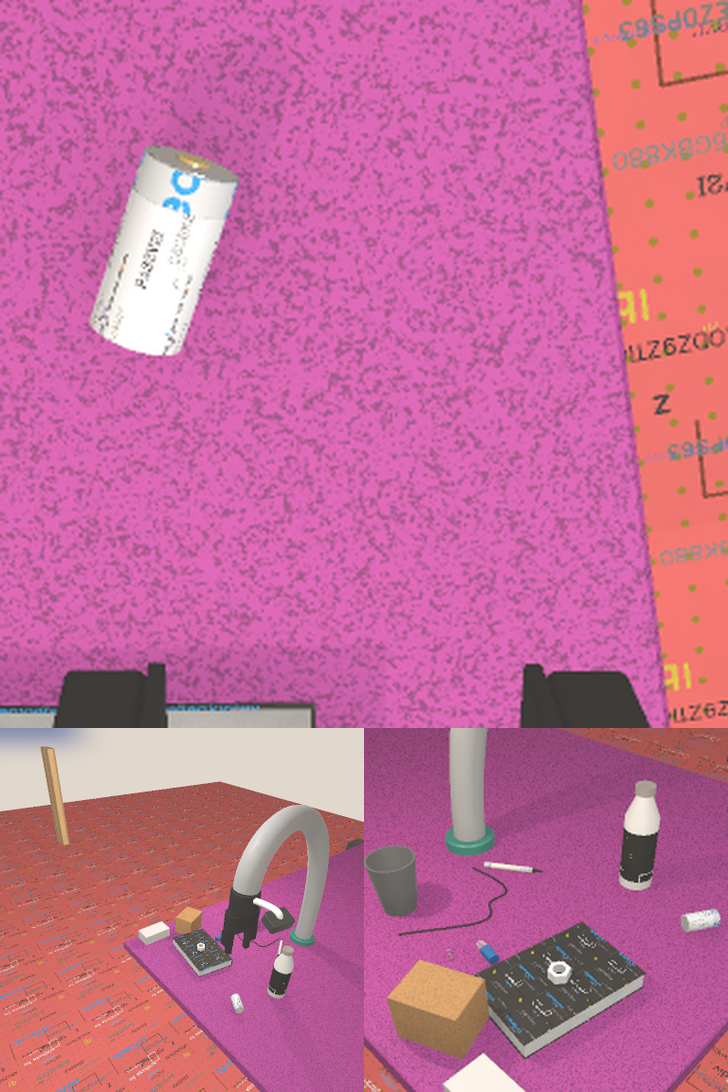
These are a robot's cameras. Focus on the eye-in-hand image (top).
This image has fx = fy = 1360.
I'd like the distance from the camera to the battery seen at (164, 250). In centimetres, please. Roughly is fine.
The battery seen at (164, 250) sits about 35 cm away.

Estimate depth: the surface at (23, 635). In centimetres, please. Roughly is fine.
It's 41 cm away.

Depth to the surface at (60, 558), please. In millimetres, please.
403 mm from the camera.

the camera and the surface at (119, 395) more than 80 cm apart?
No.

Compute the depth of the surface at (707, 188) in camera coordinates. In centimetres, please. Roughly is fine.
It's roughly 108 cm from the lens.

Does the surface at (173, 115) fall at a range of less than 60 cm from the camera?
Yes.

